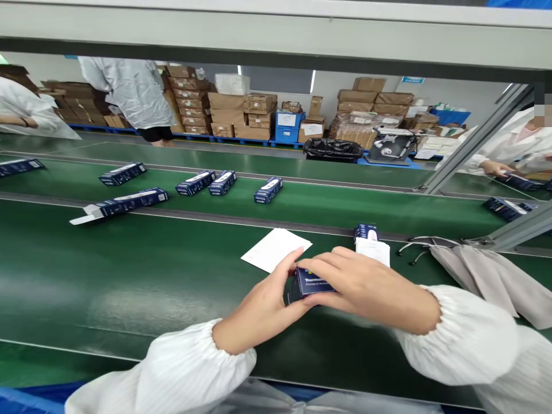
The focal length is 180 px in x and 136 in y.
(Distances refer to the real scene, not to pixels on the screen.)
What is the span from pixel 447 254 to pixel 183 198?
802 millimetres

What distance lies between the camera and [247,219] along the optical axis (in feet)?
1.795

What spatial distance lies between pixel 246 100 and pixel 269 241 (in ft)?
11.075

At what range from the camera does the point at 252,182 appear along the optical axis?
0.750m

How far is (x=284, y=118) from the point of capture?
3.074 m

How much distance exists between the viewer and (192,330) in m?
0.219

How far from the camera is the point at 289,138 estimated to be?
10.737 ft

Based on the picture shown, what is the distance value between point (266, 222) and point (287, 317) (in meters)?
0.349

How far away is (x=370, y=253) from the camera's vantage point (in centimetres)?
38.3

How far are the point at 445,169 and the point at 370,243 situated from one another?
56.8 cm

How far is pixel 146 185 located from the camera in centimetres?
74.7

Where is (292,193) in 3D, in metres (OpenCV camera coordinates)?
(0.061, -0.067, 0.672)

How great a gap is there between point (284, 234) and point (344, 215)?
0.269m

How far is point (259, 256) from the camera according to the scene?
43.7 centimetres

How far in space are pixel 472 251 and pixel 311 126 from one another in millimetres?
3436

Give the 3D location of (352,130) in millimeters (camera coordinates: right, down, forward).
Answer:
(1327, -1772, 3081)

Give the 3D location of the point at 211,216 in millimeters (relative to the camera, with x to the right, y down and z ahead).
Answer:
(-195, 38, 569)

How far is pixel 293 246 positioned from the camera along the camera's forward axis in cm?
46.1
